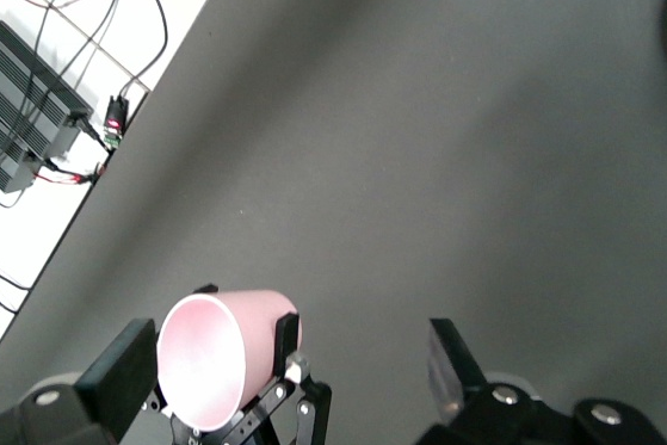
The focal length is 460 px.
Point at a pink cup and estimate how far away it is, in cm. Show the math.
Position in the image: (216, 344)
Edges: (188, 426), (239, 292)
Size in the image = √((239 - 188)² + (426 - 292)²) = 143 px
Physical size ≈ 9.0 cm
Distance = focal length × physical size / size in the image = 460 × 9.0 / 143 = 29.0 cm
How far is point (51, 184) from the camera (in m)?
0.87
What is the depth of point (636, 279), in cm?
61.9
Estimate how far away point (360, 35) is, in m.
0.66
